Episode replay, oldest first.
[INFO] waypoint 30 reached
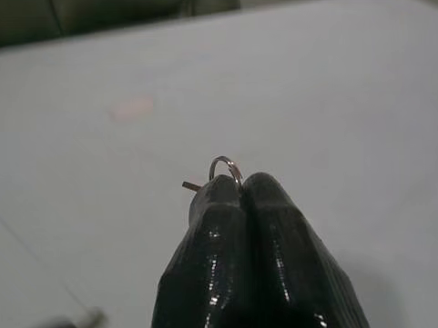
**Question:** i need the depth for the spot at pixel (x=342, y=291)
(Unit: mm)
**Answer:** 62 mm

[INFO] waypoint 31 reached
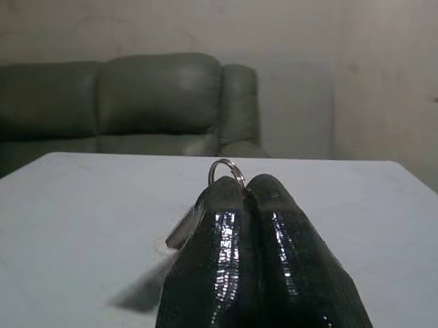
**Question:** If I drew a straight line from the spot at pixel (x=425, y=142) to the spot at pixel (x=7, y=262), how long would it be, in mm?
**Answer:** 861 mm

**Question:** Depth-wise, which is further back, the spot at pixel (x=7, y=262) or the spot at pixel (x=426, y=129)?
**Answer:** the spot at pixel (x=426, y=129)

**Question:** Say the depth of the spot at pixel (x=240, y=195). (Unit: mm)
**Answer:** 87 mm

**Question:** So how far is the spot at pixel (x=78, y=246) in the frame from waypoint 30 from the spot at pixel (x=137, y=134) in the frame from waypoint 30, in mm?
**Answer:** 141 mm

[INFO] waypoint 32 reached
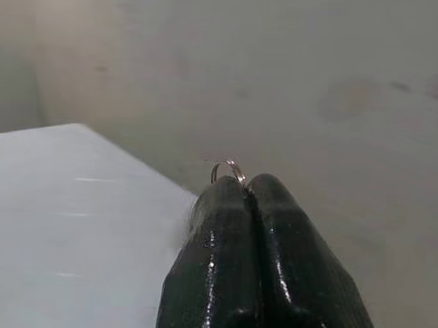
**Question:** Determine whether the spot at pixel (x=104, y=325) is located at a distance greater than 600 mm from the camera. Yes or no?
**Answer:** no

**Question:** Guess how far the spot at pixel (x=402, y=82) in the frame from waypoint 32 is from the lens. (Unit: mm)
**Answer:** 375 mm

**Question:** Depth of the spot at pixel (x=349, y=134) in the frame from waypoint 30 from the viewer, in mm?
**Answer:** 277 mm

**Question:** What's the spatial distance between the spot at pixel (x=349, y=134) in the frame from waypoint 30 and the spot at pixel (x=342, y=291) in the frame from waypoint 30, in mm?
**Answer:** 232 mm

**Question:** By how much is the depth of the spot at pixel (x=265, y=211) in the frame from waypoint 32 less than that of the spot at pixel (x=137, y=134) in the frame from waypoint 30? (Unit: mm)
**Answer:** 263 mm

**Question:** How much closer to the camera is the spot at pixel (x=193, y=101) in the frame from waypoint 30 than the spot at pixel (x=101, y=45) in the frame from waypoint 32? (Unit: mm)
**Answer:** 541 mm

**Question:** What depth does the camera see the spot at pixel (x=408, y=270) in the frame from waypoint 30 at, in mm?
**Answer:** 170 mm

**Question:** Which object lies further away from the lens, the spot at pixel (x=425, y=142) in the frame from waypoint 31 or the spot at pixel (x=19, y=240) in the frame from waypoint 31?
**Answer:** the spot at pixel (x=425, y=142) in the frame from waypoint 31

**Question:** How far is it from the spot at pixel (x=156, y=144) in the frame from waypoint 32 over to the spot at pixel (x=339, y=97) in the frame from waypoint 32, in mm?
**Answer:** 474 mm

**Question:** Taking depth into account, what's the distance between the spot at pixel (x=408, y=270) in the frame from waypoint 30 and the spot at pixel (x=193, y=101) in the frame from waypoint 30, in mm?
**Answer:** 264 mm

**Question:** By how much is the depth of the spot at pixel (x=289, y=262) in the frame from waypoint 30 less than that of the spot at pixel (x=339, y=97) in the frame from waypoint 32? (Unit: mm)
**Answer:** 372 mm

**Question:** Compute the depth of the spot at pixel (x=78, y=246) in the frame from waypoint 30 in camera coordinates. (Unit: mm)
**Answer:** 221 mm

